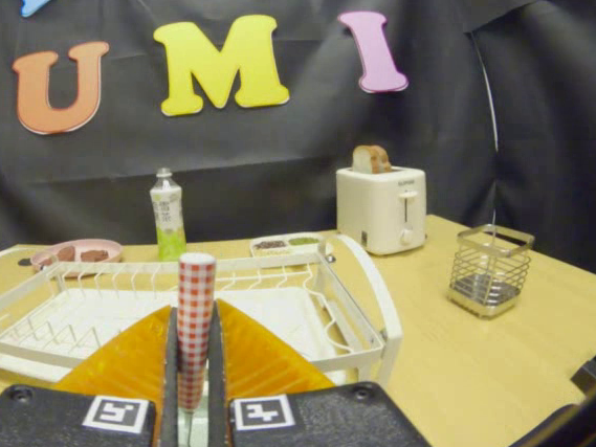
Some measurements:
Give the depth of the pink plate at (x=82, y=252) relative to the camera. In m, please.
0.632 meters.
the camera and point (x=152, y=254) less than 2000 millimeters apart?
Yes.
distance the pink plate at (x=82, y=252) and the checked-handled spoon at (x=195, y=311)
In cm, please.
67.3 centimeters.
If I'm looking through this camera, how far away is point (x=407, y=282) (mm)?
496 millimeters.
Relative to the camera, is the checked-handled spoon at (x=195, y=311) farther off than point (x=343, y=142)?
No.
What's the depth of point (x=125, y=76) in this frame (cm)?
72.5 centimeters.
